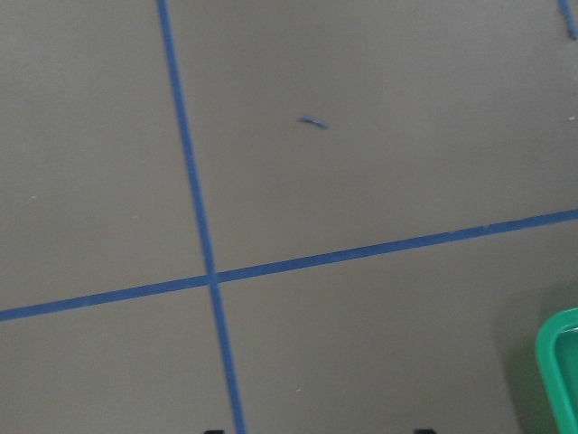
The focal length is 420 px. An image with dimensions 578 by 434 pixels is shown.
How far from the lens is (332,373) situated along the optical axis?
0.383 meters

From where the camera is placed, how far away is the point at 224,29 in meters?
0.420

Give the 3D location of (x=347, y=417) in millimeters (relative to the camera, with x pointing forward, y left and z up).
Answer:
(379, -52, -178)

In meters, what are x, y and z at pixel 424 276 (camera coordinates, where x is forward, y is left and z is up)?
(0.389, -0.125, -0.052)

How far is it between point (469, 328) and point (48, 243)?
1.324 ft

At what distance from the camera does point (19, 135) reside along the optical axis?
1.364 feet

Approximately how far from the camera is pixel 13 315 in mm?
398

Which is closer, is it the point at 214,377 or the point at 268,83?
the point at 214,377

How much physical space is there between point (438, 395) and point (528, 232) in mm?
171

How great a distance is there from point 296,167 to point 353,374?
19.9 centimetres

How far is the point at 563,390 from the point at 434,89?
0.283 metres

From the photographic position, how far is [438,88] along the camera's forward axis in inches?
16.03

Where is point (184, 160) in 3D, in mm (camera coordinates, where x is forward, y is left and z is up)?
(408, 102, 57)

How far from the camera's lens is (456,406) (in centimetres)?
37.6

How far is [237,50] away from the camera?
41.7cm

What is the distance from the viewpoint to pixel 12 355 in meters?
0.394

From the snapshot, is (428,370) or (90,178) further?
(90,178)

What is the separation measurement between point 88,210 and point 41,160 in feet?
0.228

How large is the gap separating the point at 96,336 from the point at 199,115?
0.761 feet

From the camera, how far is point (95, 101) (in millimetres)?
417
